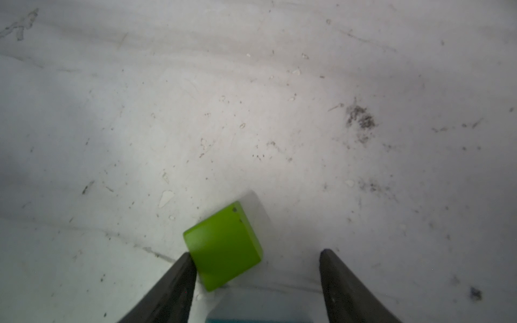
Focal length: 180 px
Gripper needs to go left or right to reach the green block?
(A) right
(B) left
B
Should the gripper go up or down in the onboard camera view so it's aimed squarely at the green block?
(A) down
(B) up
B
How far does the green block lie from the point of view of this shot?
(A) 3.5 inches
(B) 2.1 inches
A
